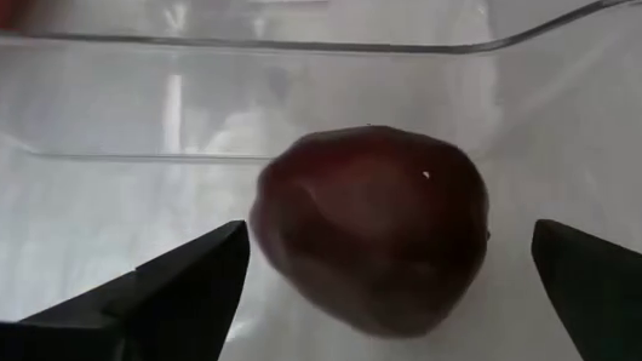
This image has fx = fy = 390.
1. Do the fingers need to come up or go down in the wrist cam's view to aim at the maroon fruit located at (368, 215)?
The gripper should go up.
